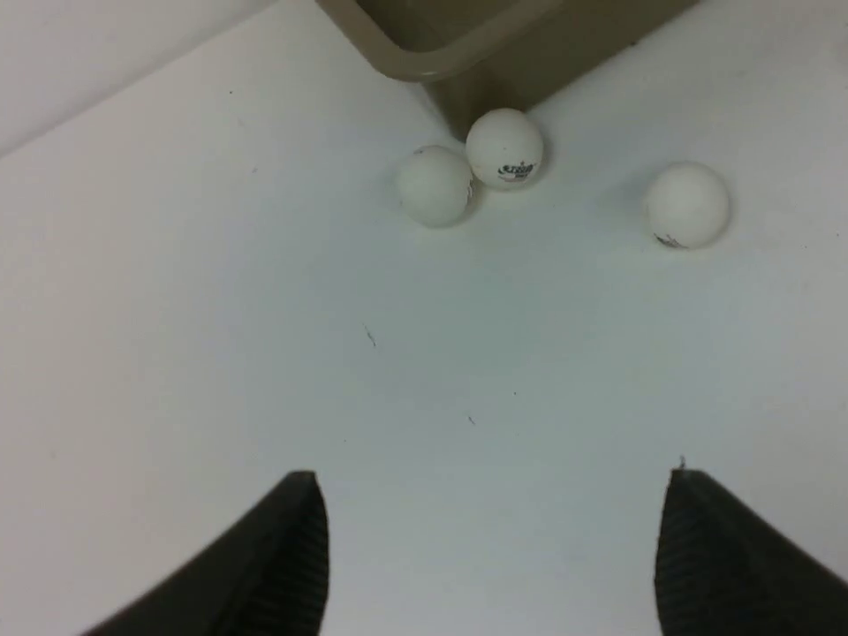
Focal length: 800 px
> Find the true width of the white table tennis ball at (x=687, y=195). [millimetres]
37mm
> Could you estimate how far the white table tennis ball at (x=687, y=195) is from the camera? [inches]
14.2in
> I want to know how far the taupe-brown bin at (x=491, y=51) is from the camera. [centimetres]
34.5cm
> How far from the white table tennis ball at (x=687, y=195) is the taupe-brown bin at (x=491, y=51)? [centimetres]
10.8cm
